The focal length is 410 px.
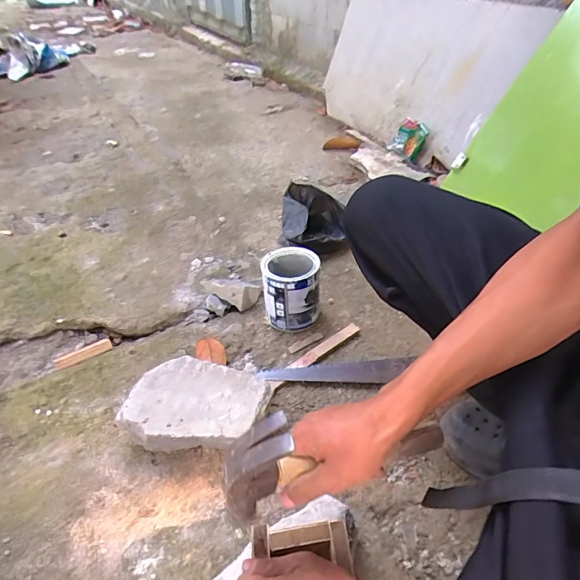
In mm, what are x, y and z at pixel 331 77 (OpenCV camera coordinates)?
(177, -909, 1745)

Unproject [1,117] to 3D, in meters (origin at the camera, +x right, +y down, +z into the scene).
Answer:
(-1.124, -0.673, 1.588)

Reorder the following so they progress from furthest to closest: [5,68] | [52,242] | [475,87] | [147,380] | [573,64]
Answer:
[5,68]
[475,87]
[52,242]
[573,64]
[147,380]

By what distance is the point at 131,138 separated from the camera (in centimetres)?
147.4

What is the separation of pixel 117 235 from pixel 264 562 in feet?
2.899

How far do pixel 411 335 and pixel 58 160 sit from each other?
127.8cm

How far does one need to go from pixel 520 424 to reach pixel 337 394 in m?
0.369

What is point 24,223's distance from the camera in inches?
42.57

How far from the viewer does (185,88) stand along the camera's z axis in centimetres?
195.5

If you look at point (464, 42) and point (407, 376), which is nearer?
point (407, 376)

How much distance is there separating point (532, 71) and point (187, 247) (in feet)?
2.925

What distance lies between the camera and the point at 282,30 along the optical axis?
7.317 ft

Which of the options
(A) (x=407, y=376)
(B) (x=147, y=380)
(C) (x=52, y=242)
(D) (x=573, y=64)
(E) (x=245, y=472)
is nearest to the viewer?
(E) (x=245, y=472)

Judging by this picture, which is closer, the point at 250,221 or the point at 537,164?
the point at 537,164

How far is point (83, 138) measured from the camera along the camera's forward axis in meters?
1.522

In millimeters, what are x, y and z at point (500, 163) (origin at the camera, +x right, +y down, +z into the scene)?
(488, -294, 946)

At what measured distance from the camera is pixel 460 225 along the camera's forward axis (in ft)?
1.610

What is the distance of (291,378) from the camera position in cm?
71.5

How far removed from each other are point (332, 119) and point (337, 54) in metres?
0.318

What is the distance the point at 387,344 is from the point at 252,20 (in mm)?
2295

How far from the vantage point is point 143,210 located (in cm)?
114.7

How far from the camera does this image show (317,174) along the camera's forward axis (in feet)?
4.429

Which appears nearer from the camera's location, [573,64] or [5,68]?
[573,64]
